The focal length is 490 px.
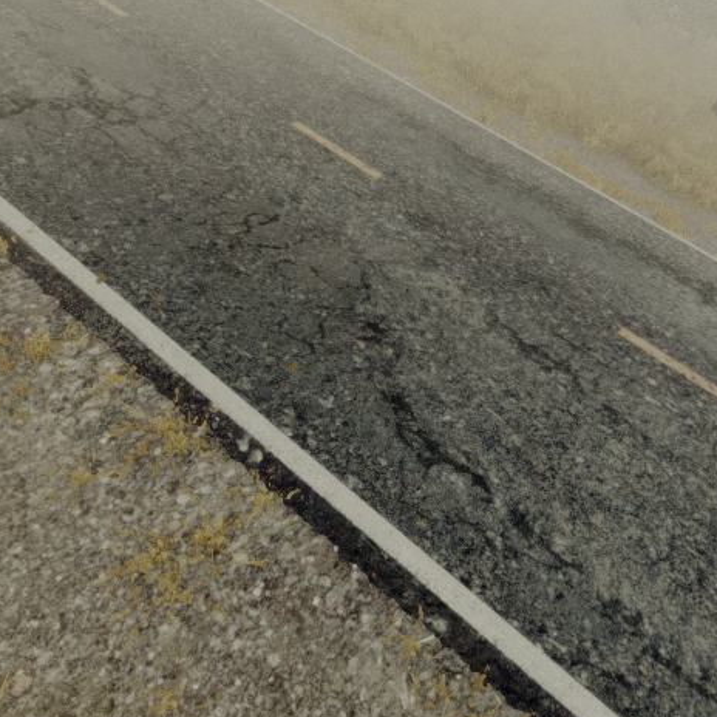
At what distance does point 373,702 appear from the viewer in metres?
2.93

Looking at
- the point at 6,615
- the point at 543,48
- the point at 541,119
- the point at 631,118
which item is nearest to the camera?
the point at 6,615

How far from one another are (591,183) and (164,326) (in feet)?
24.8

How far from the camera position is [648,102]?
1311cm

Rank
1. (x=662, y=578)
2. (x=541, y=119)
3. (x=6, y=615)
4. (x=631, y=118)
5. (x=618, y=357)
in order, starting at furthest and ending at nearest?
(x=631, y=118)
(x=541, y=119)
(x=618, y=357)
(x=662, y=578)
(x=6, y=615)

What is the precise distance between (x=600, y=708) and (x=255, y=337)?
138 inches

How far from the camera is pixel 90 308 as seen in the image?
4.16 m

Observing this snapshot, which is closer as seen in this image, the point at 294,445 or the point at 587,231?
the point at 294,445

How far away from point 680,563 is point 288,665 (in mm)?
2959

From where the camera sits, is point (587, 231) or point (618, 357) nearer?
point (618, 357)

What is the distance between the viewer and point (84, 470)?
3444 millimetres

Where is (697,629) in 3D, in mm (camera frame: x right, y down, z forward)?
(2393, 1902, 3384)

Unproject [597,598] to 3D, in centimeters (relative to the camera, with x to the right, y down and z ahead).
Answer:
(167, 167, 340)

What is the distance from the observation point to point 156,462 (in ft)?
11.3

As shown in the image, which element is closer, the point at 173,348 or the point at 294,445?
the point at 294,445

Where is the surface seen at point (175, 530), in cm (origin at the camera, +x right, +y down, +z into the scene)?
(-116, 109, 332)

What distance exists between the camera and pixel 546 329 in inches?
200

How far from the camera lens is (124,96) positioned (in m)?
6.14

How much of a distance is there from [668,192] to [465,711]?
9976 mm

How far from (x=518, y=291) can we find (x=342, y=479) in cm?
308

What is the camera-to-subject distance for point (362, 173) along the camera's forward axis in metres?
6.25

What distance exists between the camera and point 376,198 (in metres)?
5.96

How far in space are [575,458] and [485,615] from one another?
61.9 inches
